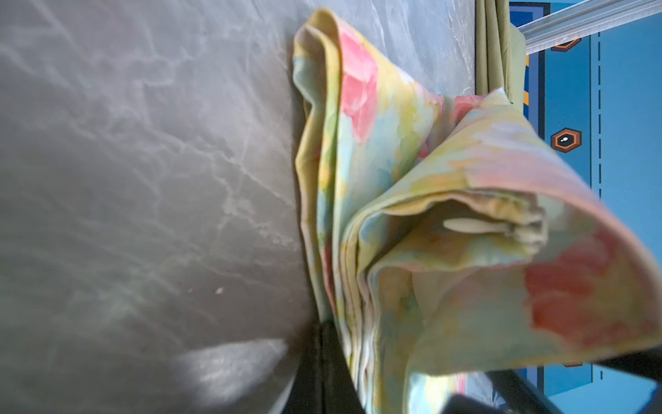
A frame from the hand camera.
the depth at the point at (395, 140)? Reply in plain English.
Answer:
About 4.2 inches from the camera.
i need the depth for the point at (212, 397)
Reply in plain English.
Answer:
That's 2.7 inches.
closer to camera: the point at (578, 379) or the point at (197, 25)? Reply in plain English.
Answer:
The point at (197, 25), it seems.
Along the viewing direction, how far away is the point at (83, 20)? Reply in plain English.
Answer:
About 1.9 inches from the camera.
